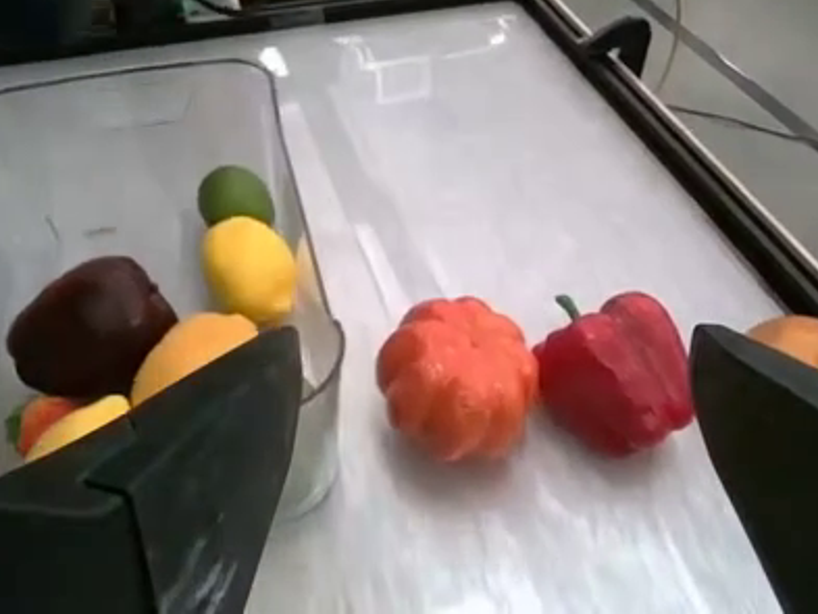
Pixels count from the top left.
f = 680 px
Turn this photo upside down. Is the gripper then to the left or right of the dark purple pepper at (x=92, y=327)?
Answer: left
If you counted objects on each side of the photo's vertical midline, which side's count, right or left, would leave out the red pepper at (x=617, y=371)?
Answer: left
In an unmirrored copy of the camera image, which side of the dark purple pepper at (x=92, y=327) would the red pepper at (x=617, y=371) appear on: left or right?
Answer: right
